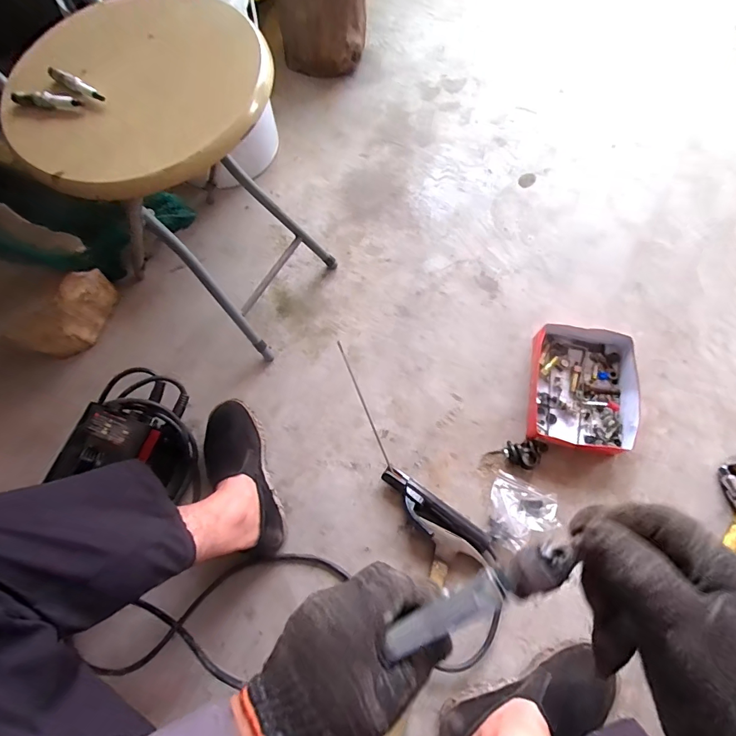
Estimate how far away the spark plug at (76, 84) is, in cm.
43.9
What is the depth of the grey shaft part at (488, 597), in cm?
25.9
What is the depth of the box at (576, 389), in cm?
72.2
